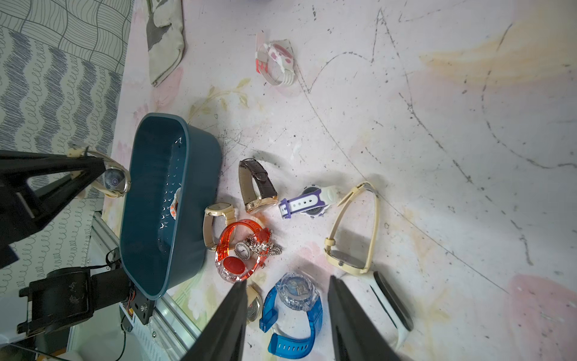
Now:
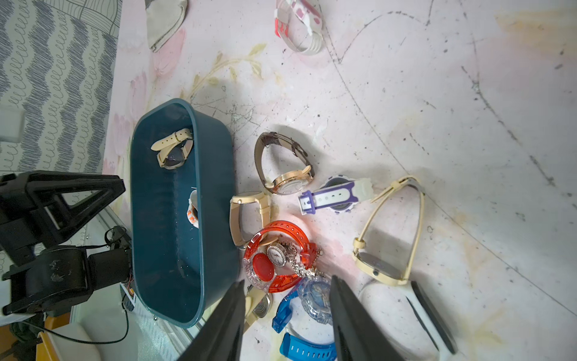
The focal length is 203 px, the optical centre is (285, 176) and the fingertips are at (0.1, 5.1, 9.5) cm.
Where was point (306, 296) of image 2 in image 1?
[283, 289]
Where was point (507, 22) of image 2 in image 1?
[427, 59]
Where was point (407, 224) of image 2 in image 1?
[368, 223]
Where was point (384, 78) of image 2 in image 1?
[343, 104]
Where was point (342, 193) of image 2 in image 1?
[312, 199]
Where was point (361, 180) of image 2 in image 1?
[327, 187]
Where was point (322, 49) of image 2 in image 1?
[294, 82]
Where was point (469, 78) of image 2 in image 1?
[405, 102]
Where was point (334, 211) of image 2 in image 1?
[309, 216]
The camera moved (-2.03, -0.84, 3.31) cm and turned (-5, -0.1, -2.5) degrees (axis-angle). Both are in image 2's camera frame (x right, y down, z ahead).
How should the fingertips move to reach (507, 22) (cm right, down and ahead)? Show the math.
Match in image 1: (427, 59)
Lens distortion: small
Without the rotation = (427, 59) rotated by (5, 0.1, 2.5) degrees = (441, 41)
Shift in x = 441 - 507 = -66 px
Pixels from centre = 441 - 285 = 156 px
Depth = (focal length × move right - pixels from centre × move ahead) / shift = (203 × (-2.03) - 156 × 3.31) / (-66) = (-412.09 - 516.36) / (-66) = -928.45 / (-66) = 14.1 cm
Right of the camera ≈ 15.5 cm
Down from the camera ≈ -10.1 cm
From the fingertips = (right, down, depth) - fingertips = (15.5, -10.1, 14.1) - (0.1, 5.1, 9.5) = (15.4, -15.2, 4.6) cm
Would closing now pinch that exact spot? no
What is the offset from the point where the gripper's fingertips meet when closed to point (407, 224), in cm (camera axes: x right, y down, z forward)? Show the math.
Match in image 1: (368, 223)
Lens distortion: small
Without the rotation = (368, 223) rotated by (5, 0.1, 2.5) degrees = (365, 208)
Shift in x = 365 - 407 = -42 px
Pixels from centre = 365 - 285 = 80 px
Depth = (focal length × move right - pixels from centre × move ahead) / shift = (203 × (-2.03) - 80 × 3.31) / (-42) = (-412.09 - 264.8) / (-42) = -676.89 / (-42) = 16.1 cm
Right of the camera ≈ 9.7 cm
Down from the camera ≈ 3.6 cm
From the fingertips = (right, down, depth) - fingertips = (9.7, 3.6, 16.1) - (0.1, 5.1, 9.5) = (9.6, -1.5, 6.6) cm
Would closing now pinch that exact spot? no
